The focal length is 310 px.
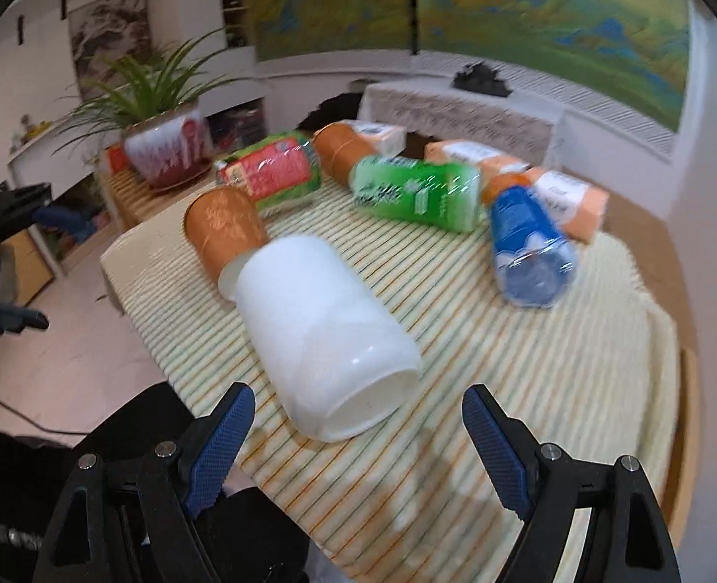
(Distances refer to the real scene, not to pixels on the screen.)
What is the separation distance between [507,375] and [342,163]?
27.2cm

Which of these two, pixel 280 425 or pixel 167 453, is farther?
pixel 280 425

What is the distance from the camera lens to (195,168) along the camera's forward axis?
47.4cm

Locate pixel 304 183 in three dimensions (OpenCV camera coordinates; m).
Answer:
(-0.054, -0.108, 0.290)

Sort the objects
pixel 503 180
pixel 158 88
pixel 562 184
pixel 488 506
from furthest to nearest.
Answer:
pixel 158 88 > pixel 562 184 > pixel 503 180 > pixel 488 506

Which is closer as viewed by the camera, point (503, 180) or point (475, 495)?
point (475, 495)

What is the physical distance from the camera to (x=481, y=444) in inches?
3.71

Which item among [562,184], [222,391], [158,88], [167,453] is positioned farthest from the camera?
[158,88]

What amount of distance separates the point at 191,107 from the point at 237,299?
1.490 ft

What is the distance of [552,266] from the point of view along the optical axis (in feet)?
0.592

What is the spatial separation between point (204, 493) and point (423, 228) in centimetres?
28.3

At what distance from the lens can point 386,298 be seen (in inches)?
9.08

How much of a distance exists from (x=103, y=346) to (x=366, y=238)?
153.8cm

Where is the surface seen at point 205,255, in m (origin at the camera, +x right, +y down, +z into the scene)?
(-0.113, -0.027, 0.207)

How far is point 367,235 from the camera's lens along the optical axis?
0.948ft

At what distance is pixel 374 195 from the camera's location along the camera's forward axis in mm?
277

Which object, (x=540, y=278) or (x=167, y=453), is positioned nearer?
(x=167, y=453)

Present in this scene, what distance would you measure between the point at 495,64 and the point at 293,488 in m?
1.789

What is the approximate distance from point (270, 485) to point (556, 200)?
1.159 ft

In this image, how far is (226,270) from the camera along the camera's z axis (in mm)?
199

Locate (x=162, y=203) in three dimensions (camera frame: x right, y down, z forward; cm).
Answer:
(-34.4, -15.7, 44.0)

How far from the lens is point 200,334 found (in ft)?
0.695

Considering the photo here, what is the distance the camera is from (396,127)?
41.6 centimetres
